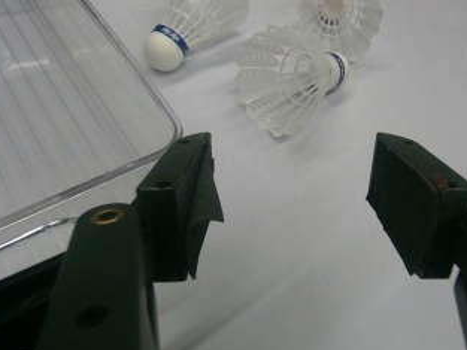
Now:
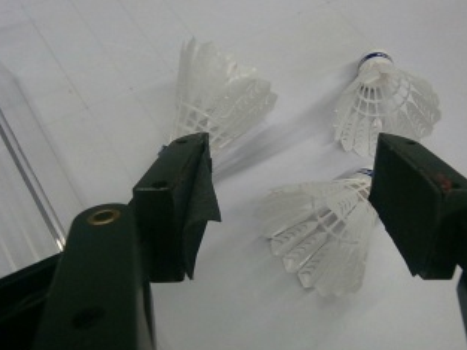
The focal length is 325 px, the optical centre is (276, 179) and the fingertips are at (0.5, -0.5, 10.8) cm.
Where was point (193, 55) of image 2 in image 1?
out of view
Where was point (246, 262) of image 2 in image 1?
[224, 121]
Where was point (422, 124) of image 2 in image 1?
[371, 29]
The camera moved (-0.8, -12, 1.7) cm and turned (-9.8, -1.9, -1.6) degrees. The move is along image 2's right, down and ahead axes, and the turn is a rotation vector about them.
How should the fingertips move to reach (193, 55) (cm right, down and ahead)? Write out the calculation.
Same point in image 1: out of view, so can't triangulate
Depth by eye ≈ 17.2 cm
Right of the camera = (x − centre x) × depth / focal length = (193 − 276) × 17.2 / 325 = -4.4 cm
Down from the camera = (y − centre y) × depth / focal length = (55 − 179) × 17.2 / 325 = -6.6 cm
From the fingertips = (right, down, depth) − fingertips = (-4.4, -6.6, 17.2) − (0.5, -0.5, 10.8) = (-4.9, -6.1, 6.4) cm
Between the fingers? no
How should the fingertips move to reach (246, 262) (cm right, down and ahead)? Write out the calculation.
Same point in image 1: (224, 121)
Lens distortion: small
Without the rotation = (224, 121) rotated by (9.8, 1.9, 1.6) degrees = (235, 60)
Shift in y = 60 − 262 = -202 px
Pixels from centre = 60 − 179 = -119 px
Depth = (focal length × move down − pixels from centre × move ahead) / shift = (325 × (-12) − (-119) × 1.7) / (-202) = (-3900 − (-202.3)) / (-202) = -3697.7 / (-202) = 18.3 cm
Right of the camera = (x − centre x) × depth / focal length = (246 − 276) × 18.3 / 325 = -1.7 cm
Down from the camera = (y − centre y) × depth / focal length = (262 − 179) × 18.3 / 325 = 4.7 cm
From the fingertips = (right, down, depth) − fingertips = (-1.7, 4.7, 18.3) − (0.5, -0.5, 10.8) = (-2.2, 5.2, 7.5) cm
Between the fingers? no
